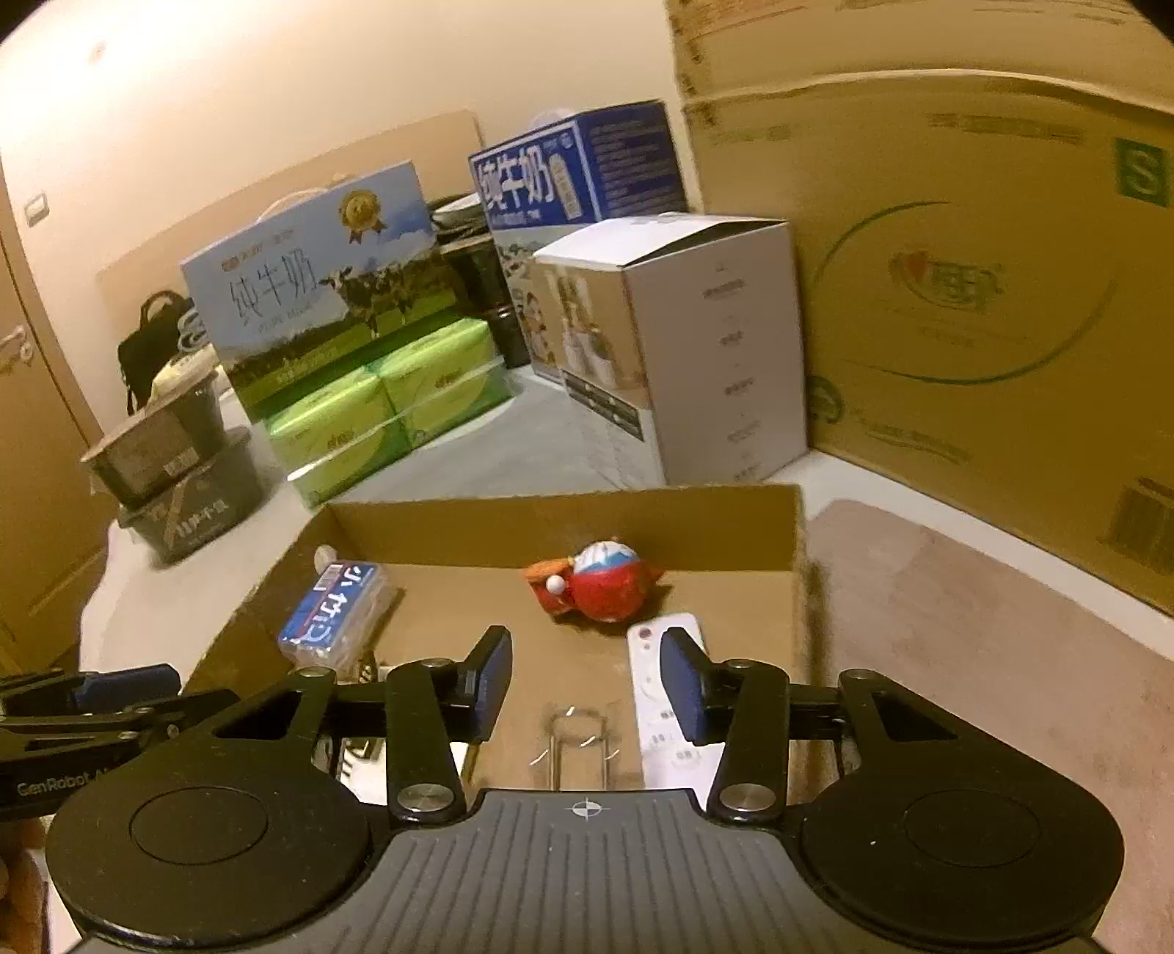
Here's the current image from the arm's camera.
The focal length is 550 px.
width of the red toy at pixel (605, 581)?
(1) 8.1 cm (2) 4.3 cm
2
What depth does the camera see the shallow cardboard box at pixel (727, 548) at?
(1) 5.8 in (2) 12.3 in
2
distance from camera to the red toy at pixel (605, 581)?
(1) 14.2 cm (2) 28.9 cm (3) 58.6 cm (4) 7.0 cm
2
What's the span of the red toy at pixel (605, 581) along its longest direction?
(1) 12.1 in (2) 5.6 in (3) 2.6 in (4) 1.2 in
3
